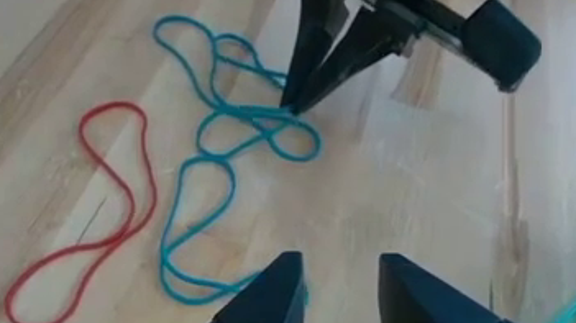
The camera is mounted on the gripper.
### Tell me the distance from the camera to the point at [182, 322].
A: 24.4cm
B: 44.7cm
A

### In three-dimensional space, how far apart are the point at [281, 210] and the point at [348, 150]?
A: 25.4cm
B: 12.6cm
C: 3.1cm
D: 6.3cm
D

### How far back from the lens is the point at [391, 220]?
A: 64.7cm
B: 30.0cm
B

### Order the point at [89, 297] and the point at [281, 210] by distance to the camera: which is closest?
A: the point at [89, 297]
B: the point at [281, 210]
A

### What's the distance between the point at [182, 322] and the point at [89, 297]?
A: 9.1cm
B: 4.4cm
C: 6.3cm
B

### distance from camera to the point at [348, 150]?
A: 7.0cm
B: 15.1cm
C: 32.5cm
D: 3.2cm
C

